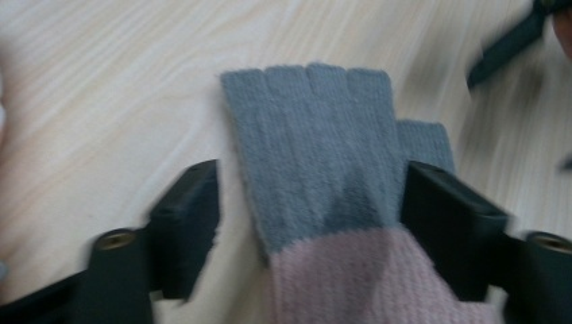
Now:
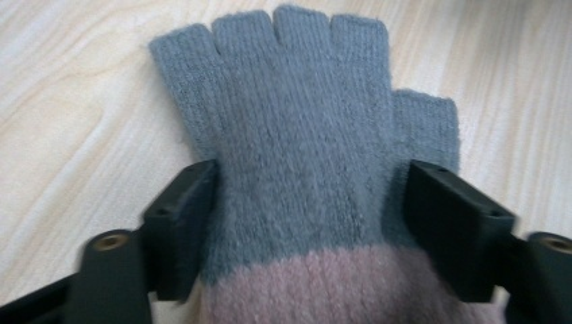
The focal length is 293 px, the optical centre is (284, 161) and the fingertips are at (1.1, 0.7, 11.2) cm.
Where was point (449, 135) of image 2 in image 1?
[443, 148]
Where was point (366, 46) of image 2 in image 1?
[374, 90]
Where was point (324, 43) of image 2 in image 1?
[343, 90]
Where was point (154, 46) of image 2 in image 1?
[225, 77]
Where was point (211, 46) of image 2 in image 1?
[265, 86]
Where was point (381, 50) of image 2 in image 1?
[385, 92]
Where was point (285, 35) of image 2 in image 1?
[316, 86]
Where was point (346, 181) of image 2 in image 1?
[362, 184]
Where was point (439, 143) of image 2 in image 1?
[435, 154]
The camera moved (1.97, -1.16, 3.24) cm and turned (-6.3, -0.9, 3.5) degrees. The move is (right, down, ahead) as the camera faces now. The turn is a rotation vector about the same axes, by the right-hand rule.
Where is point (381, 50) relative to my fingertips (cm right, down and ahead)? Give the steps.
Same point in image 1: (385, 92)
Lens distortion: small
With the camera's turn undone = (385, 92) rotated by (6.3, 0.9, -3.5) degrees = (388, 50)
Shift in x = 388 - 381 = 7 px, too small to triangulate
Depth: about 11.0 cm
Right of the camera = (x - centre x) * depth / focal length = (381 - 284) * 11.0 / 293 = 3.6 cm
Down from the camera = (y - centre y) * depth / focal length = (50 - 161) * 11.0 / 293 = -4.2 cm
From the fingertips = (right, down, depth) - fingertips = (3.6, -4.2, 11.0) - (1.1, 0.7, 11.2) = (2.5, -4.9, -0.2) cm
If I closed now, would that point be between the fingertips? no
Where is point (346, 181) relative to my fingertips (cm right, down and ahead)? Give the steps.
Same point in image 1: (362, 184)
Lens distortion: small
With the camera's turn undone = (362, 184) rotated by (6.3, 0.9, -3.5) degrees = (367, 147)
Shift in y = 147 - 181 = -34 px
Pixels from centre = 147 - 161 = -14 px
Depth = (focal length * move down - pixels from centre * move ahead) / shift = (293 * (-1.16) - (-14) * 3.24) / (-34) = (-339.88 - (-45.36)) / (-34) = -294.52 / (-34) = 8.7 cm
Right of the camera = (x - centre x) * depth / focal length = (346 - 284) * 8.7 / 293 = 1.8 cm
Down from the camera = (y - centre y) * depth / focal length = (181 - 161) * 8.7 / 293 = 0.6 cm
From the fingertips = (right, down, depth) - fingertips = (1.8, 0.6, 8.7) - (1.1, 0.7, 11.2) = (0.7, -0.1, -2.5) cm
If I closed now, would that point be between the fingertips? yes
